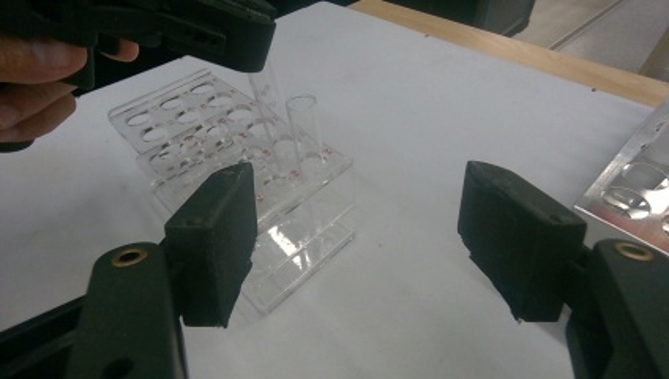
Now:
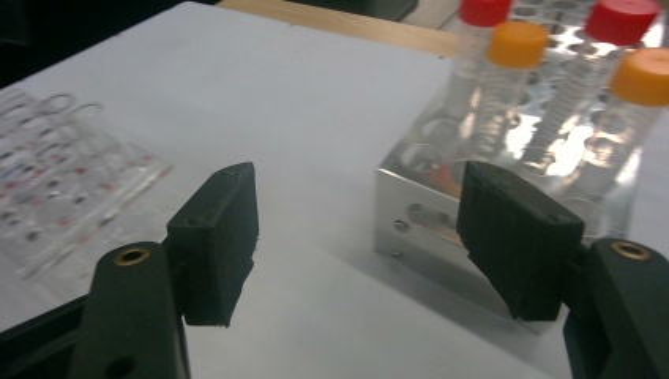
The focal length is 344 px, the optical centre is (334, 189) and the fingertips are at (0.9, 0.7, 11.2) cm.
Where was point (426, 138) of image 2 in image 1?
[623, 181]
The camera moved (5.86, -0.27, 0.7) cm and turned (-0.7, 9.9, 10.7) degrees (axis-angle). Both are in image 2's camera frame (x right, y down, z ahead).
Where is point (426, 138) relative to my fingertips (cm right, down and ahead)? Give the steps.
In image 1: (623, 181)
Lens distortion: small
Corrected for the turn = (623, 181) rotated by (0.7, -9.9, -10.7) degrees = (528, 136)
Disparity in x = 528 - 426 = 102 px
Pixels from centre = 528 - 334 = 194 px
Depth = (focal length × move right - pixels from centre × move ahead) / disparity = (344 × 5.86 - 194 × 0.7) / 102 = (2015.84 - 135.8) / 102 = 1880.04 / 102 = 18.4 cm
Right of the camera = (x - centre x) × depth / focal length = (426 - 334) × 18.4 / 344 = 4.9 cm
Down from the camera = (y - centre y) × depth / focal length = (138 - 189) × 18.4 / 344 = -2.7 cm
From the fingertips = (right, down, depth) - fingertips = (4.9, -2.7, 18.4) - (0.9, 0.7, 11.2) = (4.0, -3.4, 7.2) cm
Is that point where the fingertips would close? no
